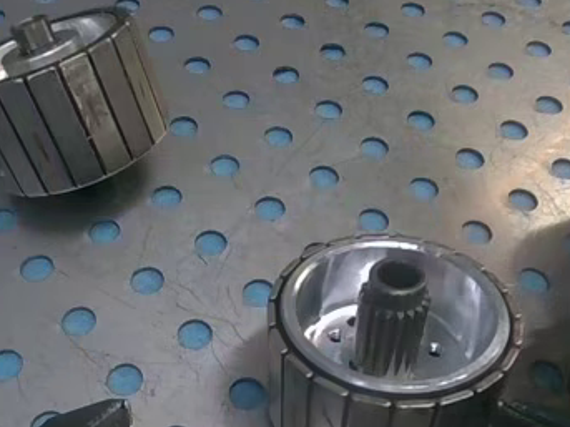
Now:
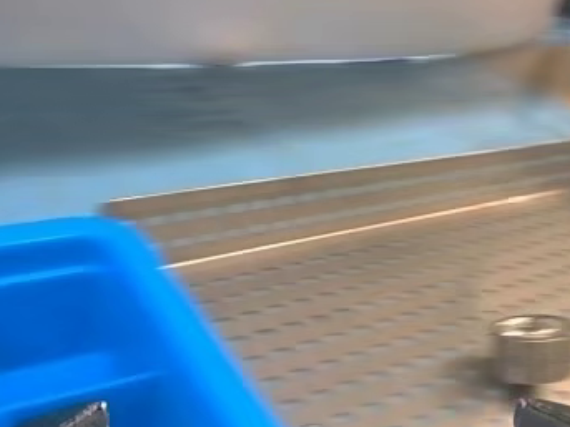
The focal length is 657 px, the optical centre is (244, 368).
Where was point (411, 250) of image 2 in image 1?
out of view
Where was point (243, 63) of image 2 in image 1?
out of view
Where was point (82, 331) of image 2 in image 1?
out of view
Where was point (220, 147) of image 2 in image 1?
out of view
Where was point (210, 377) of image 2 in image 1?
out of view
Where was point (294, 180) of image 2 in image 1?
out of view
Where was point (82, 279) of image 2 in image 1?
out of view
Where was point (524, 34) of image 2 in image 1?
out of view
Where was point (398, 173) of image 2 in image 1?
out of view
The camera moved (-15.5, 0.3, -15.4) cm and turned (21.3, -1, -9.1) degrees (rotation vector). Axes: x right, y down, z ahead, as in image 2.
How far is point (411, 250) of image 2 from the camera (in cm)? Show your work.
Same point in image 1: out of view, so can't triangulate
Depth: about 36.8 cm
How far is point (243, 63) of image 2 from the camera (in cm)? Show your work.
Same point in image 1: out of view, so can't triangulate
Depth: about 55.8 cm
